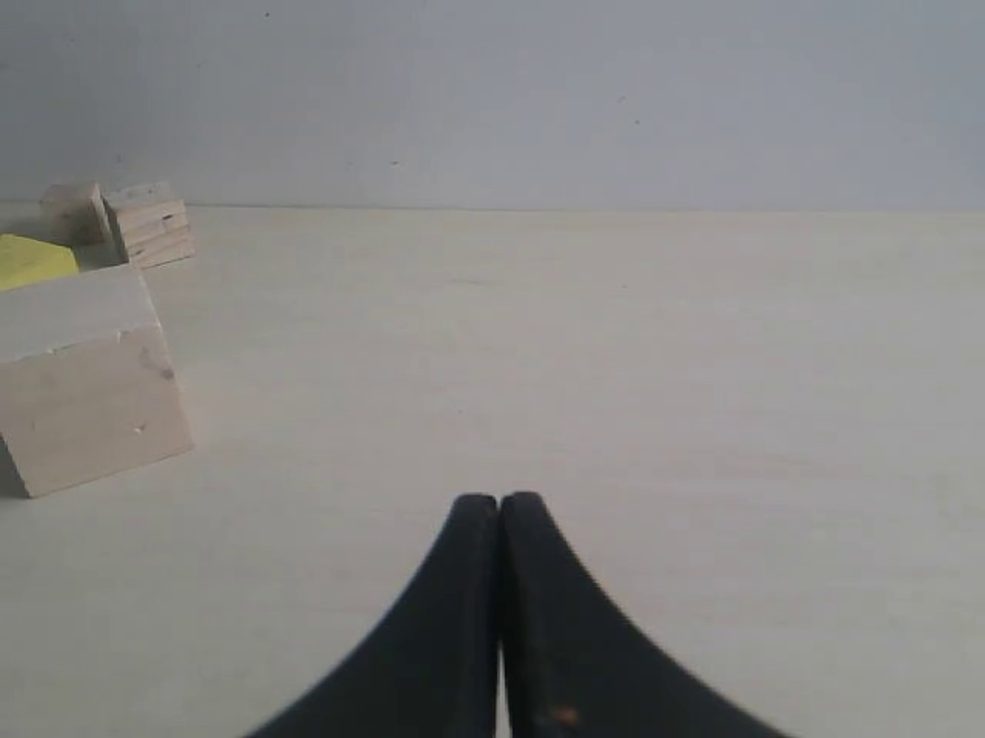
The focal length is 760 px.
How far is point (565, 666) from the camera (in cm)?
7.1
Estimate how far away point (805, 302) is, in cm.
54.4
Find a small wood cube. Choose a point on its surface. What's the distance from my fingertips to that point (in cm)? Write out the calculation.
Where the fingertips would meet: pixel (500, 552), depth ≈ 12.0 cm
Small wood cube: pixel (148, 219), depth ≈ 57.8 cm
Ahead = object depth - fingertip depth = 57.8 - 12.0 = 45.8 cm
Right of the fingertips ≈ -26.0 cm
Down from the fingertips ≈ -12.5 cm
Straight-line distance = √(ahead² + right² + down²) = √(45.8² + (-26.0)² + (-12.5)²) = 54.1 cm
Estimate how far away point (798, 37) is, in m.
0.597
